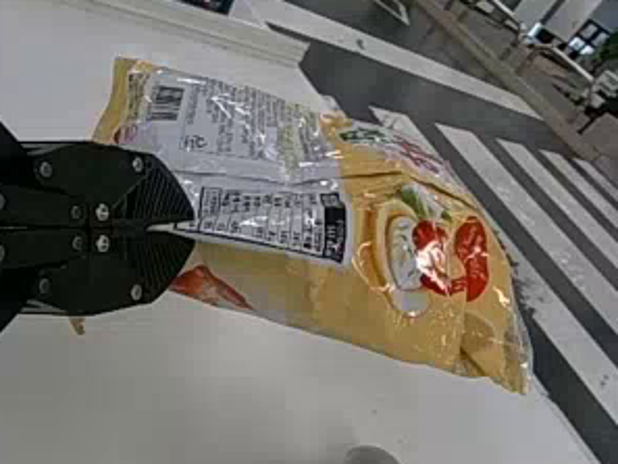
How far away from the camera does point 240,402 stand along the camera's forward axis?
30.9 cm

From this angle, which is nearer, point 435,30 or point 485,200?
point 485,200

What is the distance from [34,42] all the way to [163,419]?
1.335ft

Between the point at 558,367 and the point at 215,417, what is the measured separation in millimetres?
2089

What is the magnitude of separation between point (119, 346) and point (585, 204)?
4622 mm

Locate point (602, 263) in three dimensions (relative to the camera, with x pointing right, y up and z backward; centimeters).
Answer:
(214.6, -22.9, -317.6)

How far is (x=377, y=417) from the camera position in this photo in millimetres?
354

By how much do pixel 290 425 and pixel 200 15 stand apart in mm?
561

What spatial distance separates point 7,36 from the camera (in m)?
0.45

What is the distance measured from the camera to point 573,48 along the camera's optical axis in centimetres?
1075.1

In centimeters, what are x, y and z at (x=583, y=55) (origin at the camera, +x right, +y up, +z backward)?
(685.2, 442.1, -1076.5)

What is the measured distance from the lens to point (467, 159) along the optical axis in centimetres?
323.9

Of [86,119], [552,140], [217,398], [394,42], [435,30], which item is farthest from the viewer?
[435,30]

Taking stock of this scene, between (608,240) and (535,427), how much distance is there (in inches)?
156.21

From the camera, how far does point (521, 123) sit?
199.15 inches

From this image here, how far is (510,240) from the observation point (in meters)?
2.64

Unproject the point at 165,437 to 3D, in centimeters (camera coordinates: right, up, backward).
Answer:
(-8.4, -12.2, -27.2)

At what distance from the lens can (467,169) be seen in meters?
3.10

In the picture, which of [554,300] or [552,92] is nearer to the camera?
[554,300]

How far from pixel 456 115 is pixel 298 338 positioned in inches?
154.59

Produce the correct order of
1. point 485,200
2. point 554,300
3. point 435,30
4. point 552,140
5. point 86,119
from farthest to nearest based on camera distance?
1. point 435,30
2. point 552,140
3. point 485,200
4. point 554,300
5. point 86,119

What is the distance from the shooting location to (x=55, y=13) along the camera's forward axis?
0.52 m

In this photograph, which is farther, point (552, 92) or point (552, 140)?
point (552, 92)
